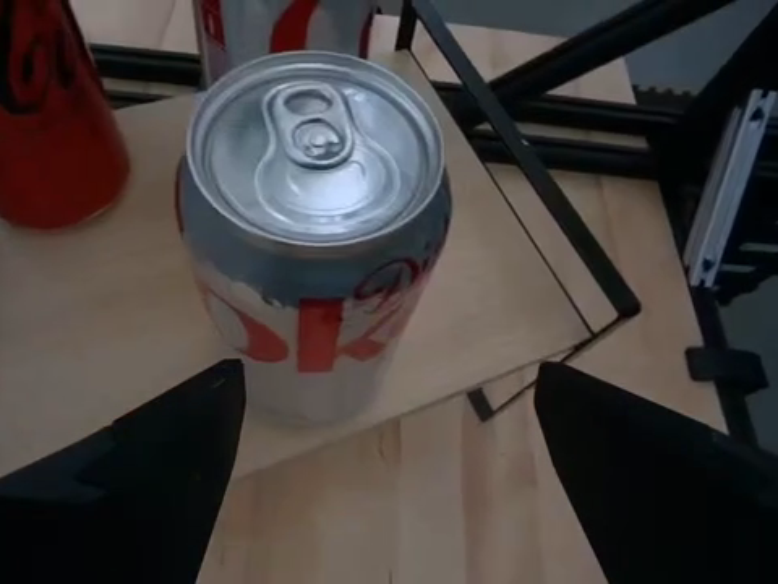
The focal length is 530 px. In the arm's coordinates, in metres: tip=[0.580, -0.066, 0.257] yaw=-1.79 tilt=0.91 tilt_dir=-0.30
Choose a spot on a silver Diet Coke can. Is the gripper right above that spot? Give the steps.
Silver Diet Coke can: pixel (312, 227)
Spot straight below the gripper: (326, 544)
Gap right in the picture ≈ -0.019 m
Gap up in the picture ≈ 0.020 m
Picture right, in the arm's axes = (cos(yaw), sin(yaw)) = (cos(-1.79), sin(-1.79)) = (-0.217, -0.976)
Picture up, in the arm's axes = (-sin(yaw), cos(yaw)) = (0.976, -0.217)
Move = gap right × picture right + gap up × picture up = -0.019 × (-0.217, -0.976) + 0.020 × (0.976, -0.217) = (0.024, 0.014) m
Target = tip + move = (0.580, -0.066) + (0.024, 0.014) = (0.604, -0.052) m
Distance to move = √(0.024² + 0.014²) = 0.028 m
Lined up (within 0.02 m)? 0.028 ≥ 0.02, so no
